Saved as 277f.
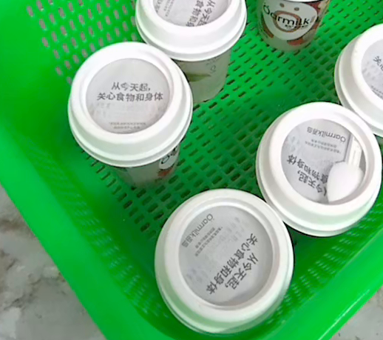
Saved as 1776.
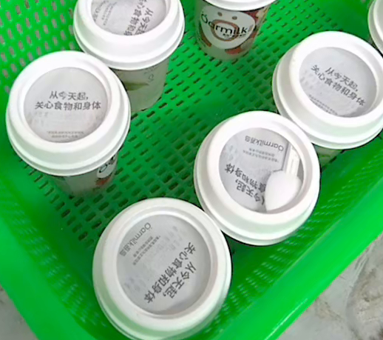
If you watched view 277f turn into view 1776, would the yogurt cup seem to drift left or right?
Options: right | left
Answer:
left
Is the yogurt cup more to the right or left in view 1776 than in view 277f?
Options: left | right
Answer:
left
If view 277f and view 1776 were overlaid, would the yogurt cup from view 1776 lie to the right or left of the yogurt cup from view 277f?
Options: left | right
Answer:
left
